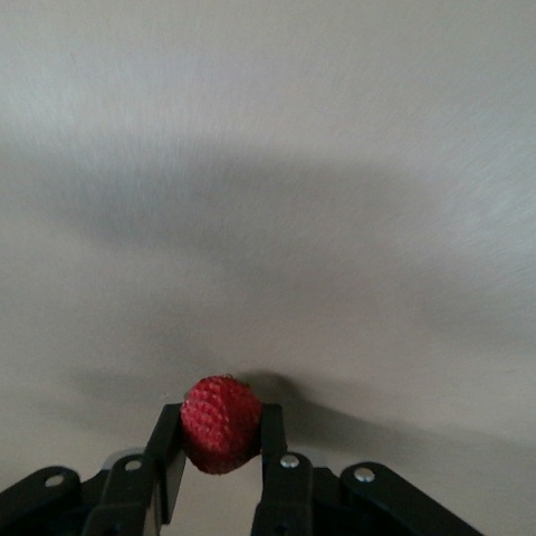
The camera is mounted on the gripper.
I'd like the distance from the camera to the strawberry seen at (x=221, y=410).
Looks like 0.144 m.

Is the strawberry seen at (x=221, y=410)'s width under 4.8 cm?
Yep

